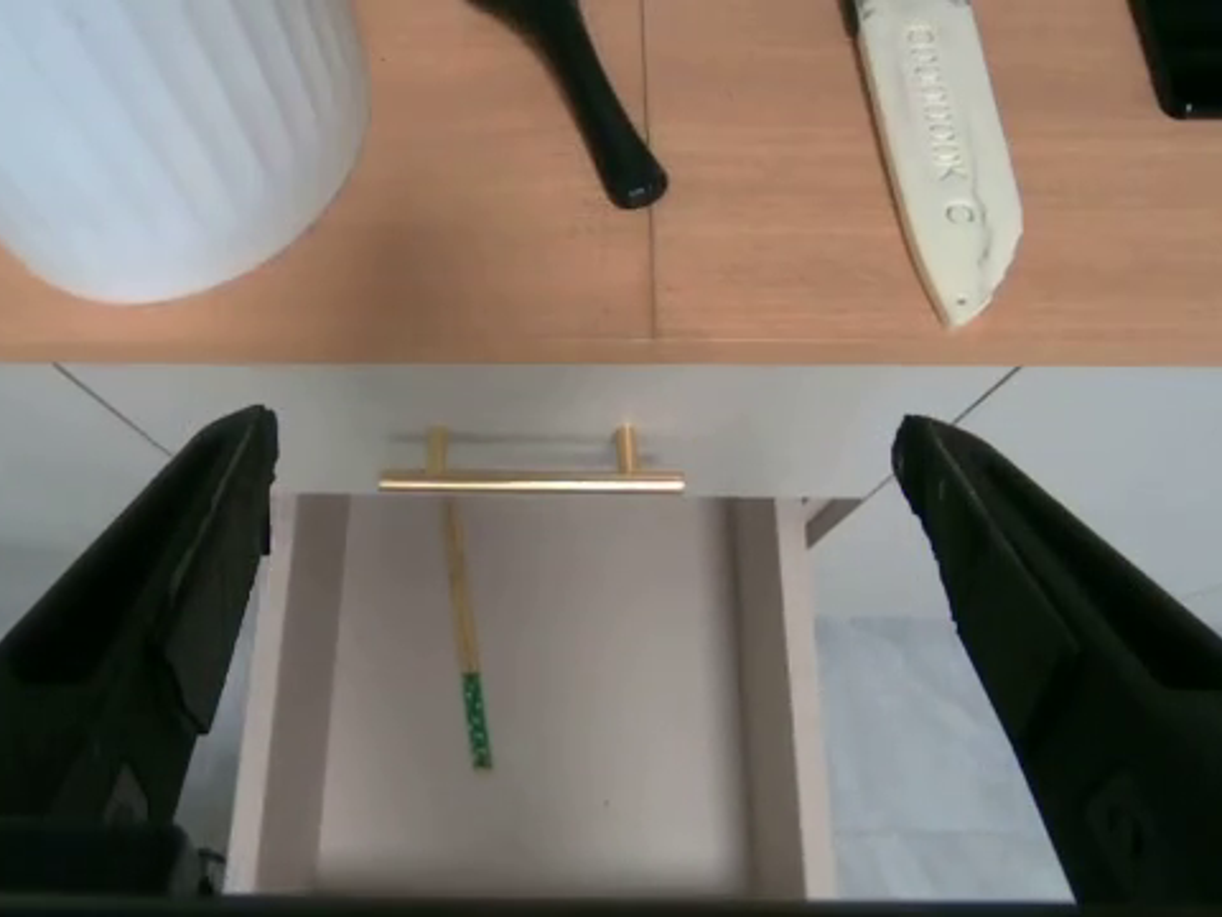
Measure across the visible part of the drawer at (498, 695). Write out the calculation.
Real size ≈ 35.4 cm
Edges: (249, 694), (817, 698)
Size in the image = √((817 - 249)² + (698 - 694)²) = 568 px
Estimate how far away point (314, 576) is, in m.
0.598
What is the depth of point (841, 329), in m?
0.296
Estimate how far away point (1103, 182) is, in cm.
31.9
